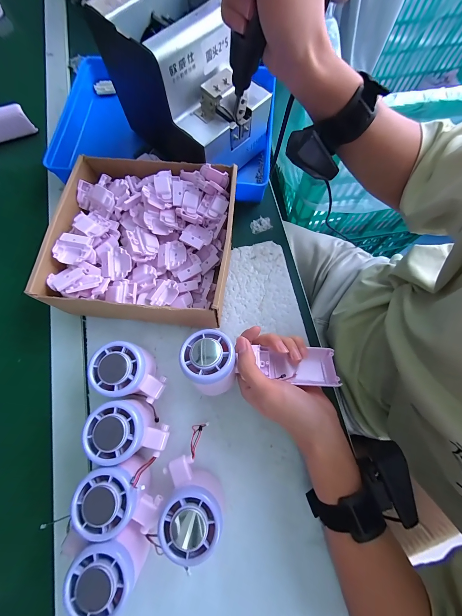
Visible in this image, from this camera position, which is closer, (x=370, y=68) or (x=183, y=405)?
(x=183, y=405)

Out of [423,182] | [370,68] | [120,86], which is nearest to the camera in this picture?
[423,182]

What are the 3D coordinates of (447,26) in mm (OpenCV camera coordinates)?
(566, -736, 637)

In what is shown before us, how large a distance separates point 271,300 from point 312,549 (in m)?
0.269

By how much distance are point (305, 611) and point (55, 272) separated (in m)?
0.435

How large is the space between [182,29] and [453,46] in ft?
2.973

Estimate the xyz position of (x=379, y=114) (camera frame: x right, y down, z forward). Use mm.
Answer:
(151, -196, 248)

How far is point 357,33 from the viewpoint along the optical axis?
59.1 centimetres

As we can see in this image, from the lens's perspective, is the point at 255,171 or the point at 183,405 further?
the point at 255,171

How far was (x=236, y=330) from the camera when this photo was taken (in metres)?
0.311

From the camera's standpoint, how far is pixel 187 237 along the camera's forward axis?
0.300 m

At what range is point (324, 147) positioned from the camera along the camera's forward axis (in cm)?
26.6

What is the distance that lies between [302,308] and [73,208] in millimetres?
317

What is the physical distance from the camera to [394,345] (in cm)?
31.7

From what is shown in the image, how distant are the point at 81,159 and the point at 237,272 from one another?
0.246 m

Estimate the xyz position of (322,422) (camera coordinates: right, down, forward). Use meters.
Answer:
(0.085, 0.106, 0.226)

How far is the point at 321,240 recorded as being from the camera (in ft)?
1.667

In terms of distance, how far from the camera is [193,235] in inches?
11.93

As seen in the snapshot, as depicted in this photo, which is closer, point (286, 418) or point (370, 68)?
point (286, 418)

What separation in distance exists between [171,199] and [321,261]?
0.322m

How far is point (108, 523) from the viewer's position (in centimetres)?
21.2

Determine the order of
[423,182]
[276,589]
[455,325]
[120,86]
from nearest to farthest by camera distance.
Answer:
[455,325] < [276,589] < [423,182] < [120,86]

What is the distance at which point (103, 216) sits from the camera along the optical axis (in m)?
0.302
